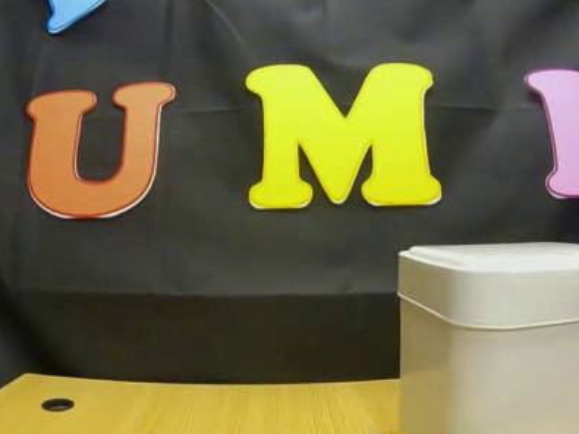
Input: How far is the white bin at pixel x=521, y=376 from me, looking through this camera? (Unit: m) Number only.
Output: 0.260
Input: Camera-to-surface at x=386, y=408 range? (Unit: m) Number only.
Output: 0.579
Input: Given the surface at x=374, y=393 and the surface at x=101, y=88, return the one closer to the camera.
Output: surface at x=374, y=393
